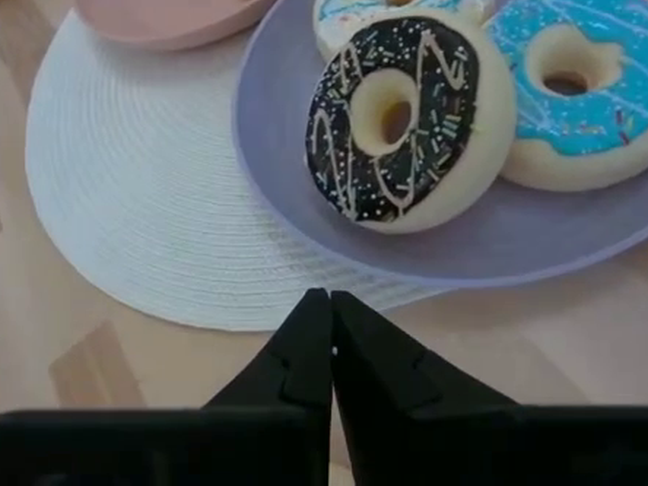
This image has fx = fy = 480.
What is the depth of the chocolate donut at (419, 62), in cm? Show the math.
True size ≈ 7.4 cm
Opposite edges: (369, 226), (453, 16)
Size in pixels = sqrt((453 - 369)^2 + (226 - 16)^2) = 226 px
Distance = focal length * true size / size in pixels = 480 * 7.4 / 226 = 15.7 cm
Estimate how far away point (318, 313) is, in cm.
9.3
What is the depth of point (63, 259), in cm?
25.1
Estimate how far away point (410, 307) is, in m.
0.183
